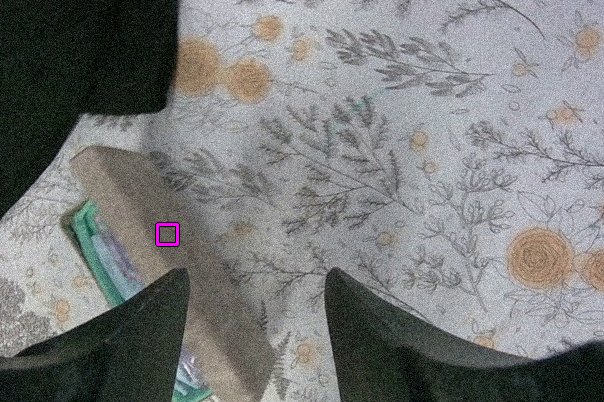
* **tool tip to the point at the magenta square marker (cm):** 8.5
